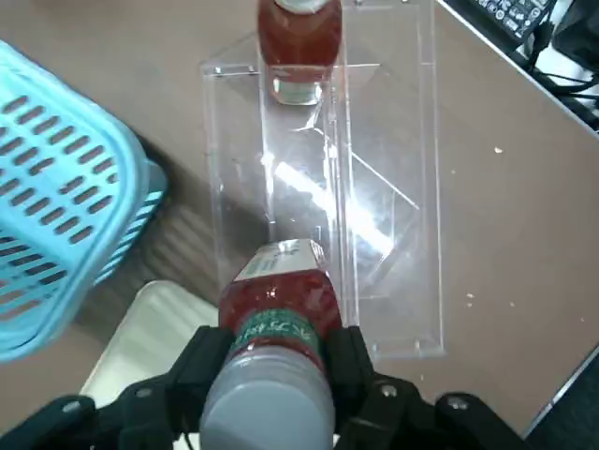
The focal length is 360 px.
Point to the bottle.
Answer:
[281,306]

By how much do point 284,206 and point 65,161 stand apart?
0.29m

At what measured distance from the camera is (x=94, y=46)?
1.474 feet

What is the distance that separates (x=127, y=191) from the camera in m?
0.29

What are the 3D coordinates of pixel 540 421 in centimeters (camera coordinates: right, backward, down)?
(33.7, -50.9, 27.3)

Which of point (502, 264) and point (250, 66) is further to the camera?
point (502, 264)

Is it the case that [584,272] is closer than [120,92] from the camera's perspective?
No

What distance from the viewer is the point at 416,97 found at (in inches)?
18.40

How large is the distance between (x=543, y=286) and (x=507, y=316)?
0.06 m

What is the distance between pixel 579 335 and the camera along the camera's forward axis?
1.642 feet

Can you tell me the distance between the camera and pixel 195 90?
1.501ft

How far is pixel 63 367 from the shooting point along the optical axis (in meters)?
0.48

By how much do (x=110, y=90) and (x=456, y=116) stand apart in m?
0.45

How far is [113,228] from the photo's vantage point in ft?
0.96

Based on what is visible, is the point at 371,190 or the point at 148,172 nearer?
the point at 148,172

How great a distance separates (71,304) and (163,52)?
323 millimetres

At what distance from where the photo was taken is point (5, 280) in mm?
371

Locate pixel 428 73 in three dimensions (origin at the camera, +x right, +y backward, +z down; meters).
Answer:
(0.163, -0.465, -0.201)
